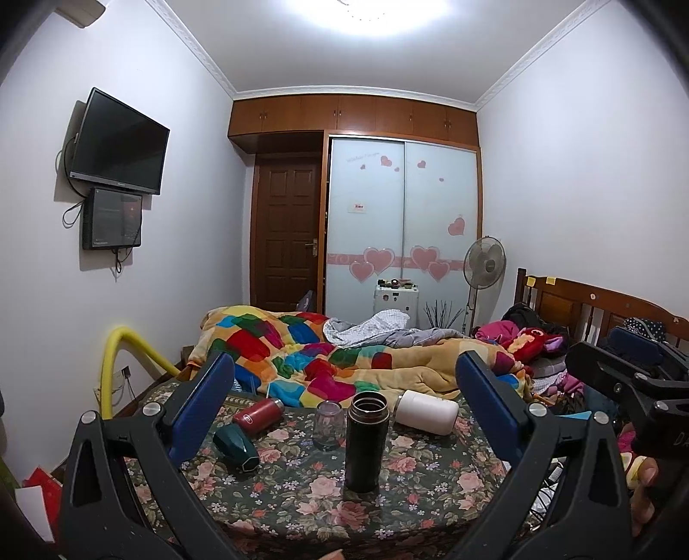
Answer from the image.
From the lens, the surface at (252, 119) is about 221.6 centimeters away.
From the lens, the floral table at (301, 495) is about 34.3 centimeters away.
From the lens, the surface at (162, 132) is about 114.9 centimeters away.
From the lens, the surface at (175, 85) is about 118.6 centimeters away.
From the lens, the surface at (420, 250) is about 239.0 centimeters away.
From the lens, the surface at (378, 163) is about 230.3 centimeters away.
